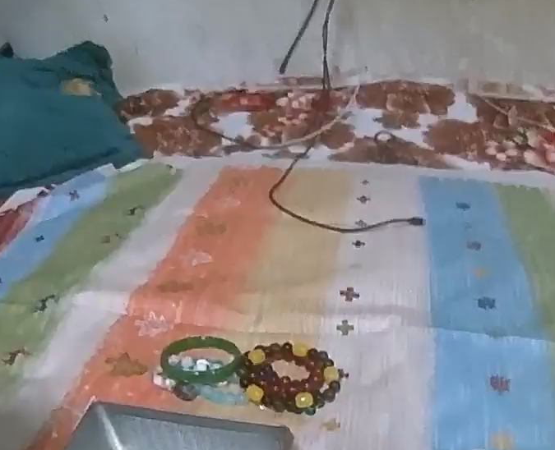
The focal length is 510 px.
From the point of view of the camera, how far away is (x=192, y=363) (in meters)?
0.431

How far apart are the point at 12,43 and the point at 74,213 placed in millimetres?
840

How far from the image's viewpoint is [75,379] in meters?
0.415

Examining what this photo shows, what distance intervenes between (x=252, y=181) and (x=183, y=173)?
0.129m

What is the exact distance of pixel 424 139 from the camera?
89.4cm

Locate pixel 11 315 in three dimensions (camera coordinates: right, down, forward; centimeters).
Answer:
(-30.4, 9.3, 51.7)

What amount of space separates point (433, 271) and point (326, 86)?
2.198 feet

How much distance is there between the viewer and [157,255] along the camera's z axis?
23.82 inches

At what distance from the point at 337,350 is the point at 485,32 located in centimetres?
85.6

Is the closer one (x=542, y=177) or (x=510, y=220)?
(x=510, y=220)

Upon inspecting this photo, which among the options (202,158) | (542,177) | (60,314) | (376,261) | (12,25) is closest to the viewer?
(60,314)

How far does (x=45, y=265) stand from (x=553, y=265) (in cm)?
63.4

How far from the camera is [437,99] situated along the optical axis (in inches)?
38.80

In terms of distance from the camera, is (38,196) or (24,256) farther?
(38,196)

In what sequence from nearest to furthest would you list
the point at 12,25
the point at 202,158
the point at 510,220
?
the point at 510,220 < the point at 202,158 < the point at 12,25

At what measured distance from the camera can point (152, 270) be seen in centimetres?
57.5

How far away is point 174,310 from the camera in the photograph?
50.4cm

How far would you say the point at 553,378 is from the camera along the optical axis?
1.238ft

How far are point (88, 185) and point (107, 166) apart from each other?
8.8 centimetres

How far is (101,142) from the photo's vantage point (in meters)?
0.927

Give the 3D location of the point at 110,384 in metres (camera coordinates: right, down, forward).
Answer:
(-0.146, 0.136, 0.408)

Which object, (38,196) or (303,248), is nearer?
(303,248)

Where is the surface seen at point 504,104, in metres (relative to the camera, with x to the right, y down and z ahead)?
(0.460, -0.264, 0.950)
